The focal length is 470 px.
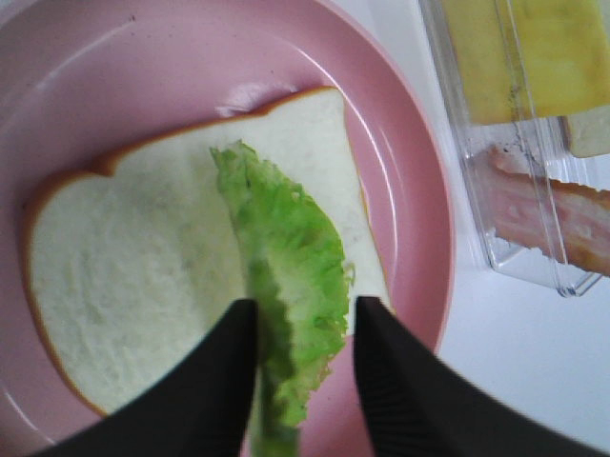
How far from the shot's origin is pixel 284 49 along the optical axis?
19.3cm

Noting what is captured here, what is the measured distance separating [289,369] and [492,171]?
7.44 inches

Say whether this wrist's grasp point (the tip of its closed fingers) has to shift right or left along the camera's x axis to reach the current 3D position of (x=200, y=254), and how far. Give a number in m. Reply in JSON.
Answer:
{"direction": "left", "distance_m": 0.036}

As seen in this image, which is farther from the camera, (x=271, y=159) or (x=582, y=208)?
(x=582, y=208)

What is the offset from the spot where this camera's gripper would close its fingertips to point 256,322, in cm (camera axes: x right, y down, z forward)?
(-1.2, -0.2, 0.2)

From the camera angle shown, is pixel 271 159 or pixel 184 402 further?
pixel 271 159

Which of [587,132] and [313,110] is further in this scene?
[587,132]

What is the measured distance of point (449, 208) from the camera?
0.714ft

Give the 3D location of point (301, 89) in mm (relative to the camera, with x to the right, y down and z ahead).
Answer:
(-1, -51, 203)

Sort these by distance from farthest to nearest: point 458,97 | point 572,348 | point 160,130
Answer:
point 572,348 → point 458,97 → point 160,130

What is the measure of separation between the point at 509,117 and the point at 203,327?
0.177 metres

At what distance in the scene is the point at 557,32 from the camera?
0.657 feet

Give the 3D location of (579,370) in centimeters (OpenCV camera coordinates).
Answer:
(20.1, 11.9, 34.6)

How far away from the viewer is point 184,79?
179 mm

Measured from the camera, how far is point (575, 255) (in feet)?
0.764

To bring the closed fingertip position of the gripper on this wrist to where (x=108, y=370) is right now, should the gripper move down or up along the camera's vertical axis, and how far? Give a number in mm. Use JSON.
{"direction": "down", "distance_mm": 21}

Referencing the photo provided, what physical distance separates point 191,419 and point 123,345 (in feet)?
0.316

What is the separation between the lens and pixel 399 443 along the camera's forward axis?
7.7 cm

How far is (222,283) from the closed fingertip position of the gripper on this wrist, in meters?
0.055

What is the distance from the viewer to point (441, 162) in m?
0.213

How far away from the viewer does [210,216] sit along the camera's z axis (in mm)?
165

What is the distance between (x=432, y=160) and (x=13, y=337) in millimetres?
174

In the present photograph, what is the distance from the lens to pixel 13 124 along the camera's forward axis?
0.147 metres

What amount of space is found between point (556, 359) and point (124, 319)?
0.301m

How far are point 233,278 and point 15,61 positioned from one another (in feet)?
0.312

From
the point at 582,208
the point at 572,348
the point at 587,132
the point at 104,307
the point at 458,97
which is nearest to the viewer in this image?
the point at 104,307

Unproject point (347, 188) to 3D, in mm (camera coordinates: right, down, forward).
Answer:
(19, -8, 199)
